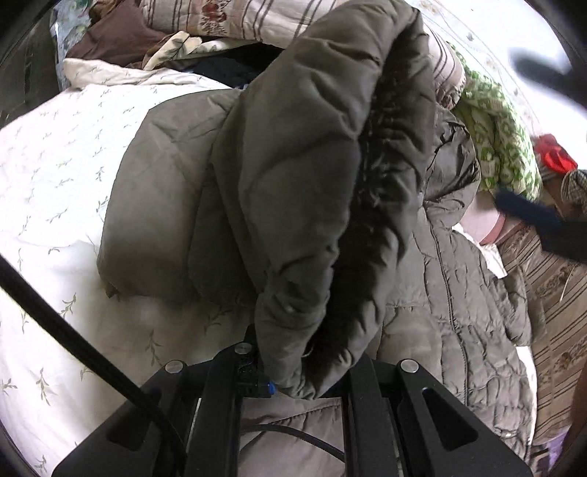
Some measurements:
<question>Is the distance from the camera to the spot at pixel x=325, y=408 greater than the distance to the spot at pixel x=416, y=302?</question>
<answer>no</answer>
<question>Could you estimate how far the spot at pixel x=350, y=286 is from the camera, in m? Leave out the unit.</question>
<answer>0.058</answer>
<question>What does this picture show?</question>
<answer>A black gripper is at a grey-green puffer jacket lying on a white patterned sheet, with bundles of fabric in the background.</answer>
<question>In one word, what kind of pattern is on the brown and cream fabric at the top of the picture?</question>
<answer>Stripes</answer>
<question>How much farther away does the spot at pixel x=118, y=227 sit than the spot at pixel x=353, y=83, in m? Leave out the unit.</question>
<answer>0.048</answer>
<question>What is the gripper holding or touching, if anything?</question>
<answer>Part of a puffer jacket</answer>
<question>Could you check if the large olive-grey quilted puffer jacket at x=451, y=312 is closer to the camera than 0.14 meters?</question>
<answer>no</answer>
